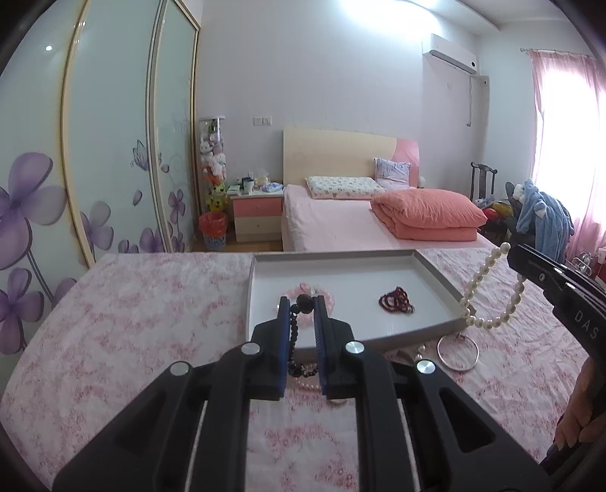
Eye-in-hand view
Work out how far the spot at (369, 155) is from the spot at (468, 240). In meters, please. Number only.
1.353
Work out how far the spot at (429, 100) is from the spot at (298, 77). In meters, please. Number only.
1.534
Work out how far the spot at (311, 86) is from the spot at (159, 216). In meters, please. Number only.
1.806
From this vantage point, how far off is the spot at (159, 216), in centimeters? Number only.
139.4
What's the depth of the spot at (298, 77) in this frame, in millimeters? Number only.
1825
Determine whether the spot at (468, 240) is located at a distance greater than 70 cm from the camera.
Yes.
